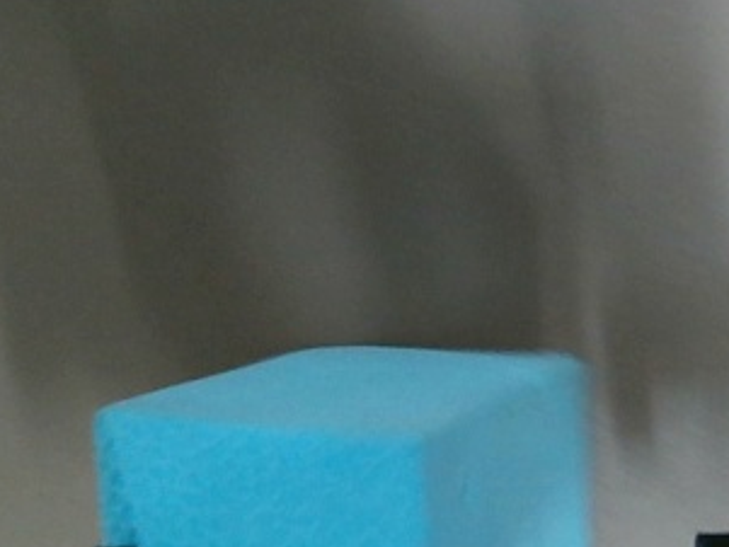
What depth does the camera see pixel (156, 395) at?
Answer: About 16.6 cm
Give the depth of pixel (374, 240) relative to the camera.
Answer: About 19.5 cm
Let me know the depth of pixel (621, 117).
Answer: About 18.3 cm
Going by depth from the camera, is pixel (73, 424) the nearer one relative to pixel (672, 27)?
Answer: No
